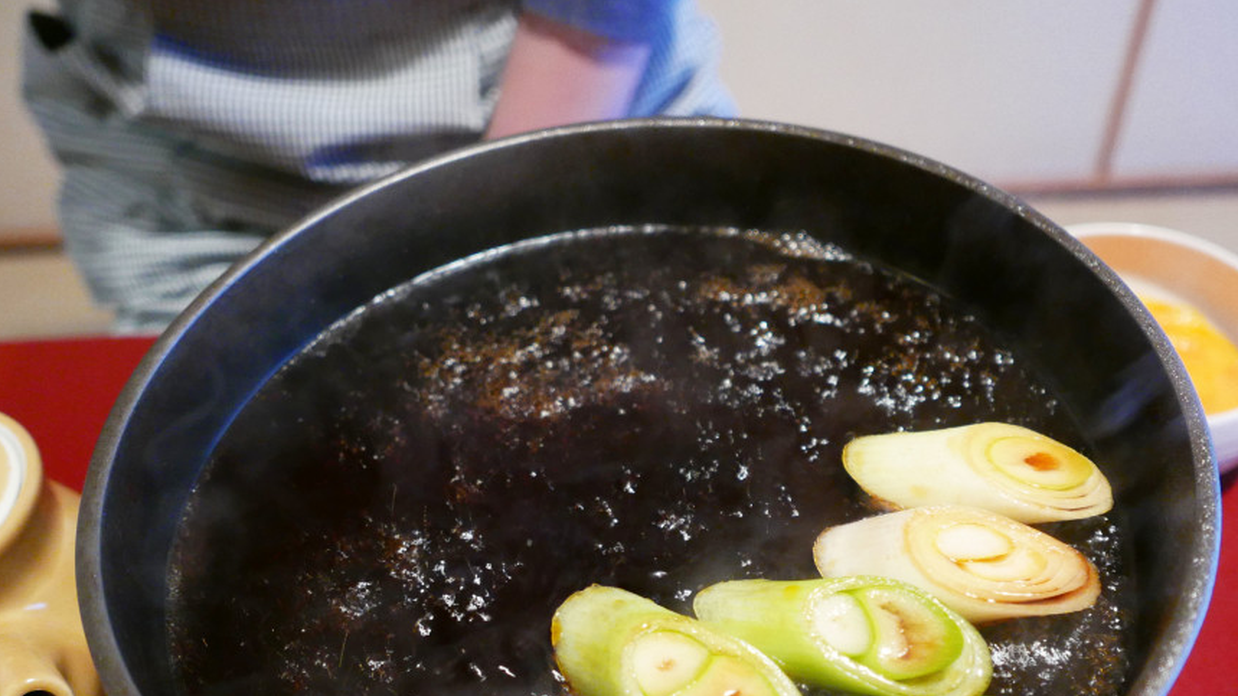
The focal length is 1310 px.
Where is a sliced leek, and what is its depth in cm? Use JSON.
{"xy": [855, 636], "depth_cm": 26.7}
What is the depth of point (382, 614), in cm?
29.5
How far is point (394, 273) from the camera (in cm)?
37.2
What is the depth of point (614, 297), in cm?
37.2
